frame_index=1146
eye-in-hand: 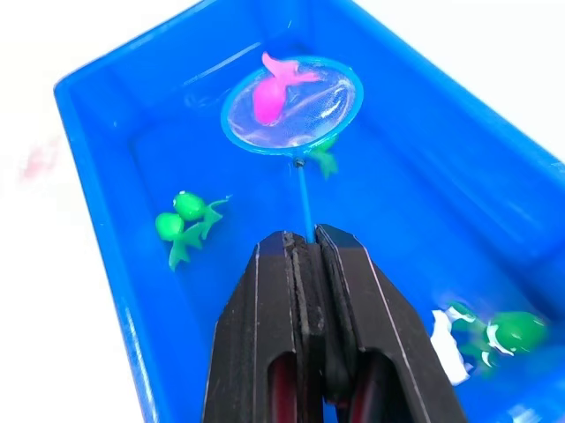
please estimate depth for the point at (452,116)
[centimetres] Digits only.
16.9
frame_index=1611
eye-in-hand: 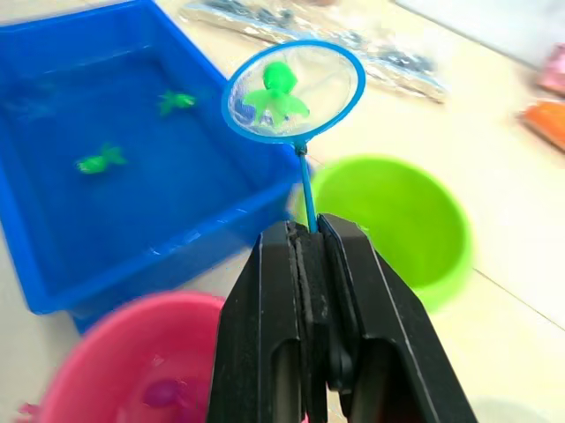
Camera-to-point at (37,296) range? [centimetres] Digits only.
19.2
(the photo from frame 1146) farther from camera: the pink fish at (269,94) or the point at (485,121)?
pink fish at (269,94)
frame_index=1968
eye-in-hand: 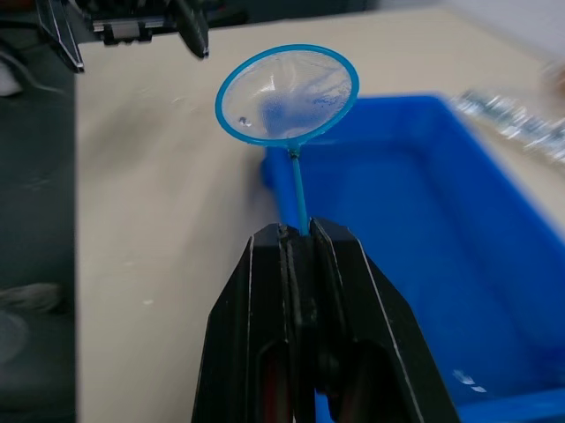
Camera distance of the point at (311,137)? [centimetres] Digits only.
16.5
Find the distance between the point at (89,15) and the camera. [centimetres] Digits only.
25.3
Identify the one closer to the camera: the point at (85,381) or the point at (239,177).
point at (85,381)
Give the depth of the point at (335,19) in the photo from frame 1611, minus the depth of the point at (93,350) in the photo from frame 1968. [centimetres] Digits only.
28.7
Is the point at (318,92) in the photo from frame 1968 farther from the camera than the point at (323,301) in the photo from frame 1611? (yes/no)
yes
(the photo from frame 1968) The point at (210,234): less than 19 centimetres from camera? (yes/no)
no
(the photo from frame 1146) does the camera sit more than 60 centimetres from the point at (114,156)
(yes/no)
no
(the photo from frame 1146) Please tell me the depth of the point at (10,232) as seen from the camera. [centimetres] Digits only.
29.3
